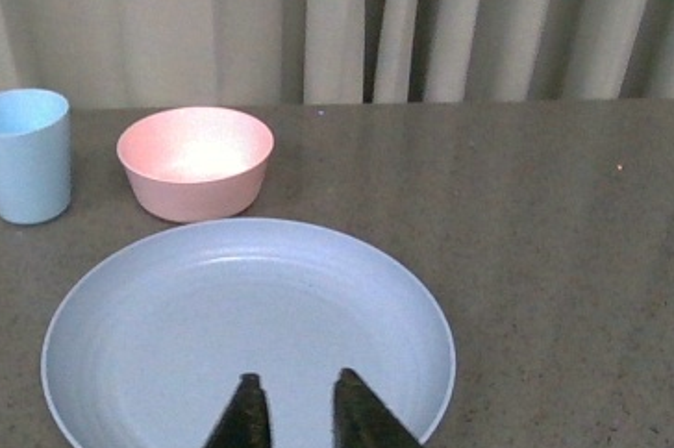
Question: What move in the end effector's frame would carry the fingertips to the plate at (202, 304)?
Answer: left 3.1 cm, then down 20.2 cm, then forward 29.6 cm

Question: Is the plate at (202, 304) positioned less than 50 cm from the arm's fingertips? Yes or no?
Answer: yes

